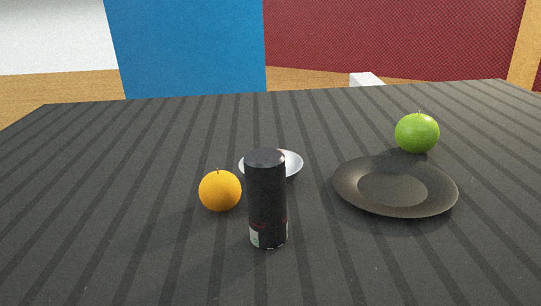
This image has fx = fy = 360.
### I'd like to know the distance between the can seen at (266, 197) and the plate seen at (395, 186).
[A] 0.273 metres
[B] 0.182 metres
A

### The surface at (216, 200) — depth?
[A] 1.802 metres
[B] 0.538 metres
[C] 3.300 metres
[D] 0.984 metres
B

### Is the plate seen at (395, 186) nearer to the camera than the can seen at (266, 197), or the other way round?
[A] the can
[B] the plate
A

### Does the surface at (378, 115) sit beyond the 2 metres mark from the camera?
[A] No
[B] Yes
A

